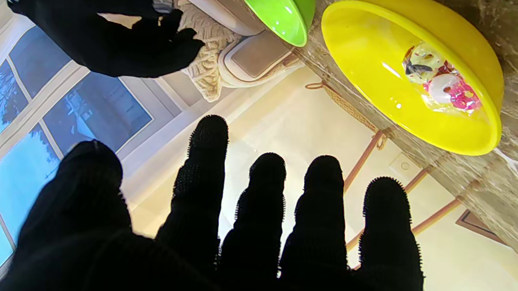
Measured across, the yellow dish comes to 121mm.
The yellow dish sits 248mm from the camera.
